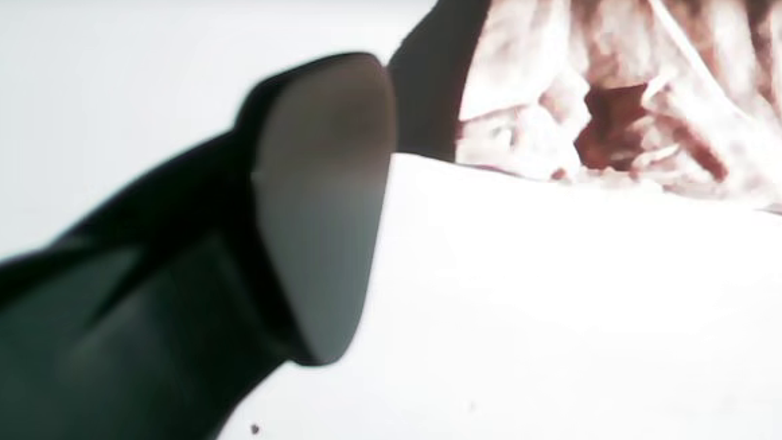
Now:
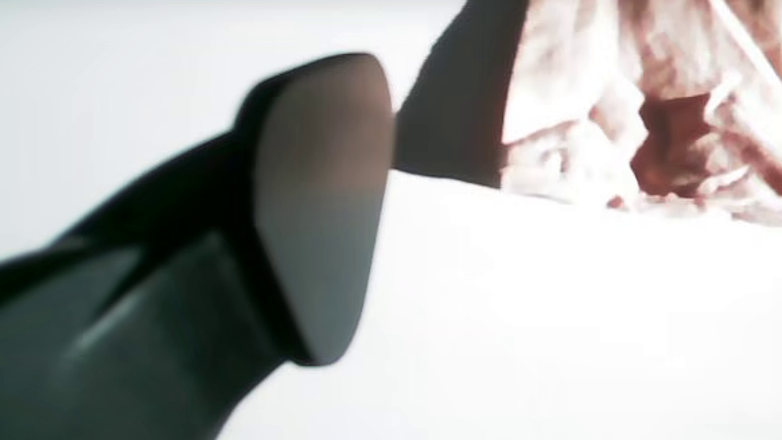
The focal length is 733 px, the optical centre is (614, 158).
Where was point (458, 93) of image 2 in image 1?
[423, 78]
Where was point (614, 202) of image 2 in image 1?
[557, 174]
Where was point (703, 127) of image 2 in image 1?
[640, 111]
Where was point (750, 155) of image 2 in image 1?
[680, 135]
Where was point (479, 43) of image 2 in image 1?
[445, 37]
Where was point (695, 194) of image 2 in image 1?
[629, 167]
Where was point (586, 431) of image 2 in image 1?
[523, 371]
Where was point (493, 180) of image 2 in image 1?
[449, 151]
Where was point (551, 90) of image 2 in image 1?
[505, 77]
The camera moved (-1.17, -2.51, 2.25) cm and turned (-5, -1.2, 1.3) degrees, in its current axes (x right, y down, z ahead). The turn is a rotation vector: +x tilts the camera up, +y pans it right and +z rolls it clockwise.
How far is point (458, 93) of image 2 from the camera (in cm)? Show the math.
In image 1: (423, 78)
Lens distortion: small
With the camera's turn undone = (423, 78) rotated by (5, 1.2, -1.3) degrees = (434, 17)
Shift in y = 17 − 93 = -76 px
Pixels from centre = 17 − 158 = -141 px
Depth = (focal length × move down − pixels from centre × move ahead) ÷ shift = (733 × (-2.51) − (-141) × 2.25) ÷ (-76) = (-1839.83 − (-317.25)) ÷ (-76) = -1522.58 ÷ (-76) = 20.0 cm
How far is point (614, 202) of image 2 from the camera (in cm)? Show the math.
In image 1: (557, 174)
Lens distortion: small
With the camera's turn undone = (557, 174) rotated by (5, 1.2, -1.3) degrees = (572, 111)
Shift in y = 111 − 202 = -91 px
Pixels from centre = 111 − 158 = -47 px
Depth = (focal length × move down − pixels from centre × move ahead) ÷ shift = (733 × (-2.51) − (-47) × 2.25) ÷ (-91) = (-1839.83 − (-105.75)) ÷ (-91) = -1734.08 ÷ (-91) = 19.1 cm
